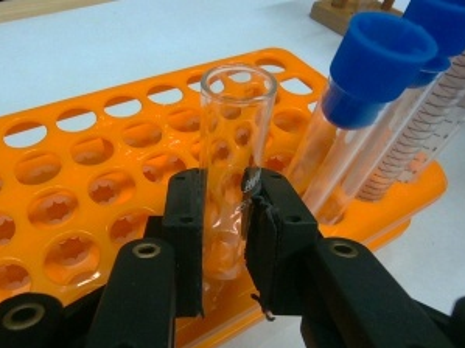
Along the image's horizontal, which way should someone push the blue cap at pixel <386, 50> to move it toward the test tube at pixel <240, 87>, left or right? left
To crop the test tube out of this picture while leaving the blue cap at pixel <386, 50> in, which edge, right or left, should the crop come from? left
